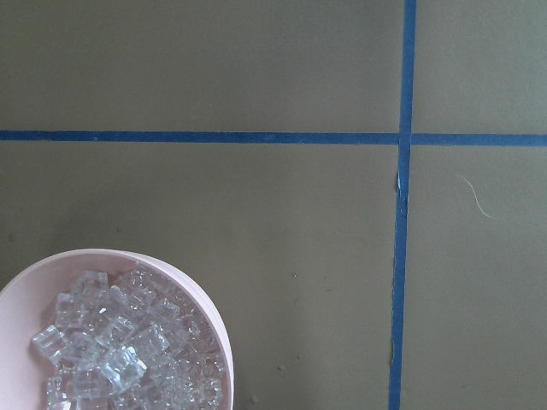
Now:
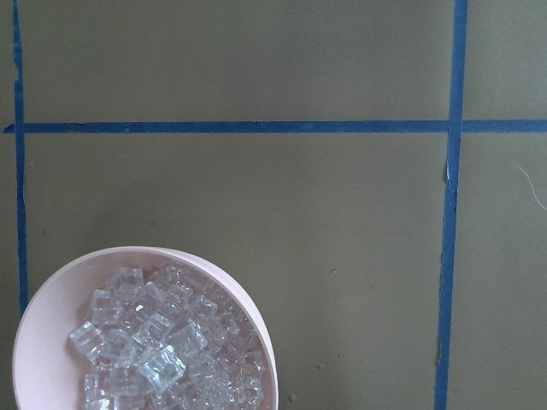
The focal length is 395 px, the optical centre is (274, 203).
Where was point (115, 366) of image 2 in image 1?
[78, 369]
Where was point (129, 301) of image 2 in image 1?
[93, 304]
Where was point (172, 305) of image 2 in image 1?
[135, 307]
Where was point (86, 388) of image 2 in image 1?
[49, 391]
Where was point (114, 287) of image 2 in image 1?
[78, 291]
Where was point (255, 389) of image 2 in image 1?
[216, 390]
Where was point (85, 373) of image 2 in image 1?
[47, 377]
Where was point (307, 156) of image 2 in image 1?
[268, 166]
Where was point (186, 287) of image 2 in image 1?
[149, 290]
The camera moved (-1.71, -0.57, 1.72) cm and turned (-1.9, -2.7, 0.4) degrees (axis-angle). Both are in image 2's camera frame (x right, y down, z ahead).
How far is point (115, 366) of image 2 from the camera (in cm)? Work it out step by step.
Same point in image 1: (78, 369)
Lens distortion: small
Corrected for the turn = (78, 369) rotated by (1.9, 2.7, -0.4) degrees = (104, 352)
Parallax in y = 352 - 366 = -14 px
Pixels from centre = 352 - 203 = 149 px
Depth = (focal length * move down - pixels from centre * move ahead) / parallax = (395 * (-0.57) - 149 * 1.72) / (-14) = (-225.15 - 256.28) / (-14) = -481.43 / (-14) = 34.4 cm
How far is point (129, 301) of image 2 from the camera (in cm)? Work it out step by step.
Same point in image 1: (93, 304)
Lens distortion: small
Corrected for the turn = (93, 304) rotated by (1.9, 2.7, -0.4) degrees = (117, 289)
Parallax in x = 117 - 129 = -12 px
Pixels from centre = 117 - 274 = -157 px
Depth = (focal length * move right - pixels from centre * move ahead) / parallax = (395 * (-1.71) - (-157) * 1.72) / (-12) = (-675.45 - (-270.04)) / (-12) = -405.41 / (-12) = 33.8 cm
